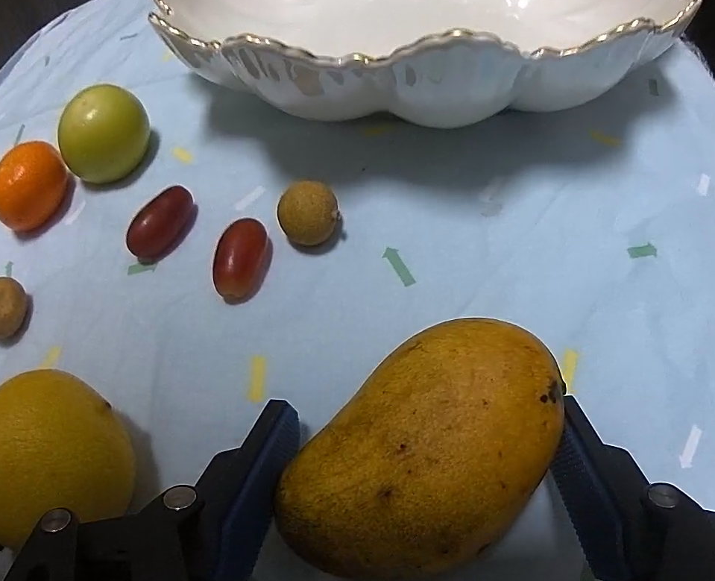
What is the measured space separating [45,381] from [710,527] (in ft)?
0.509

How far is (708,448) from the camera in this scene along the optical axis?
10.7 centimetres

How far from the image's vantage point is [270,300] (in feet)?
0.513

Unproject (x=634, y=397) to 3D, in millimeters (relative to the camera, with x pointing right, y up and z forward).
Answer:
(85, -34, 121)

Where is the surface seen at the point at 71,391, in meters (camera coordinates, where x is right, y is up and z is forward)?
(-0.080, -0.028, 0.108)

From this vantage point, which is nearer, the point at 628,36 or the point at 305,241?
the point at 628,36

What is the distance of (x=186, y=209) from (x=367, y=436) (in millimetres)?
124

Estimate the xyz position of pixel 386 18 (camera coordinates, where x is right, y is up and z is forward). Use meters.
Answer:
(0.012, 0.158, 0.234)

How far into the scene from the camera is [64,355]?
15.6 cm

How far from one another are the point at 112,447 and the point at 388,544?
7.9cm

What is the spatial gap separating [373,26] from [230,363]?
19.7 centimetres

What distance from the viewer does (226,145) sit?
7.85 inches

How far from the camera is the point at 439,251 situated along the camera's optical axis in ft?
0.515

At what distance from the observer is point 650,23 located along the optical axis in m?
0.107

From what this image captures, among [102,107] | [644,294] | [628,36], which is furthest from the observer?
[102,107]

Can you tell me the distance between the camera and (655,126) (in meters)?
0.170

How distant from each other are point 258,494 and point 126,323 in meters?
0.102

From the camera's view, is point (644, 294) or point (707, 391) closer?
point (707, 391)

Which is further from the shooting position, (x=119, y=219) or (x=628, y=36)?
(x=119, y=219)

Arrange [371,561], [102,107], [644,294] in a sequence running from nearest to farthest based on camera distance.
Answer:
[371,561], [644,294], [102,107]

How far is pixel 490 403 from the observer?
89mm

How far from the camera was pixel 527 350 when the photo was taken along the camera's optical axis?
97 millimetres

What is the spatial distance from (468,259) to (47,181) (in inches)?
7.72
